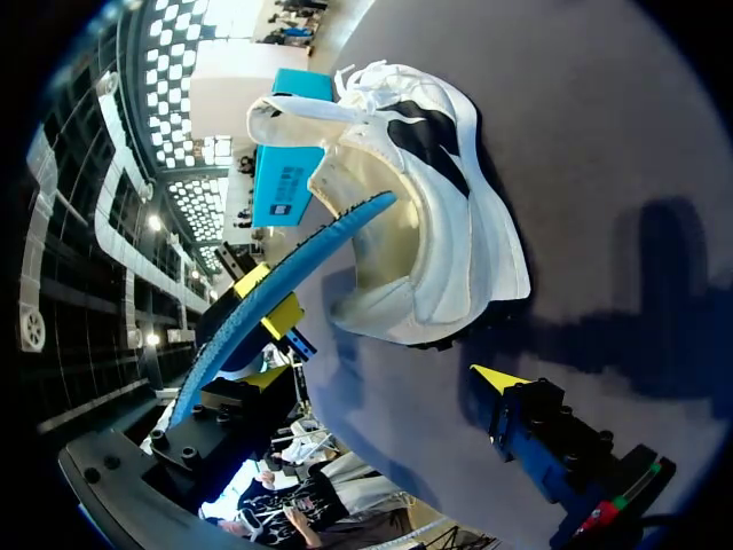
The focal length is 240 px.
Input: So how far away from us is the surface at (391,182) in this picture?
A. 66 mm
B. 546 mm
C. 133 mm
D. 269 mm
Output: C.
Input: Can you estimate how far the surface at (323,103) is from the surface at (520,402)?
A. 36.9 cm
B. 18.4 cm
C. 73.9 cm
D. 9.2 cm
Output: B.
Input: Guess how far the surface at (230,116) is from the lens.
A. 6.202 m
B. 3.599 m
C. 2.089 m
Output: B.
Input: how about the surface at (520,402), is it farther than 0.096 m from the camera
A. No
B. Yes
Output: A.
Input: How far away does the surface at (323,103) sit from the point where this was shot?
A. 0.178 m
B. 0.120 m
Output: B.
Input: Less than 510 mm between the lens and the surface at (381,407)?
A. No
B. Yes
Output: B.
